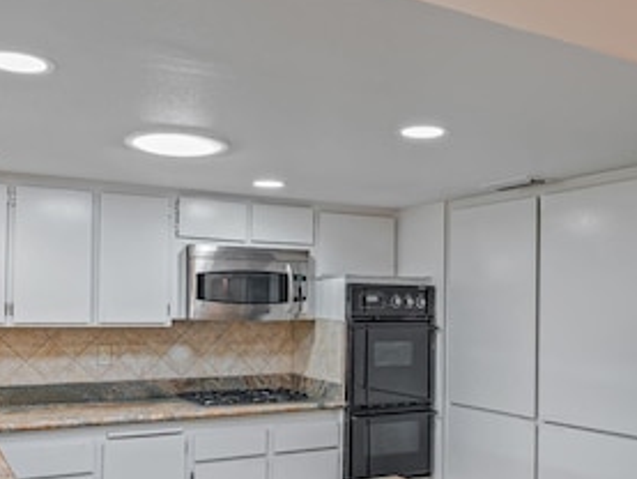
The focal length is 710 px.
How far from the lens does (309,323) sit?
478 centimetres

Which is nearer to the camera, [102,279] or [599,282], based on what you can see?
[599,282]

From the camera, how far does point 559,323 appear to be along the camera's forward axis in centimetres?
343

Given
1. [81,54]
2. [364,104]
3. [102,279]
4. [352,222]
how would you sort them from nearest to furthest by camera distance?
[81,54] < [364,104] < [102,279] < [352,222]

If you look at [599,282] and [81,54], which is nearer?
[81,54]

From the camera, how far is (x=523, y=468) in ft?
11.8

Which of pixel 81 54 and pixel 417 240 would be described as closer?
pixel 81 54

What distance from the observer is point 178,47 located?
6.22 ft

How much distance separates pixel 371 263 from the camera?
4.70 m

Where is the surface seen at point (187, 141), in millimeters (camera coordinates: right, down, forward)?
(-530, -388, 2956)

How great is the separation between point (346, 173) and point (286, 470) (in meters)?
1.75

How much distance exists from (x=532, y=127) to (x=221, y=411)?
2.27 meters

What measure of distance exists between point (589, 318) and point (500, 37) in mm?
1969

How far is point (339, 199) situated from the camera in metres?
4.40

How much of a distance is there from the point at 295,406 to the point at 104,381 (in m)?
1.15

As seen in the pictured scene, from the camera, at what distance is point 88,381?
413 cm

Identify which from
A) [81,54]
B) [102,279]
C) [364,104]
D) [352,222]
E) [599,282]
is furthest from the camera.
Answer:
[352,222]

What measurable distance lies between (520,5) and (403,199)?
2702 millimetres

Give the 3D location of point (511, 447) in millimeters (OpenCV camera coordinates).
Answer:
(1044, 1125, 3675)

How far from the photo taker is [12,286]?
3.73m

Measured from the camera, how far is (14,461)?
3.33 metres

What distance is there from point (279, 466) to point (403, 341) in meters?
1.05

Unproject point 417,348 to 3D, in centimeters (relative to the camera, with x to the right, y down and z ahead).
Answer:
(62, 68, 430)
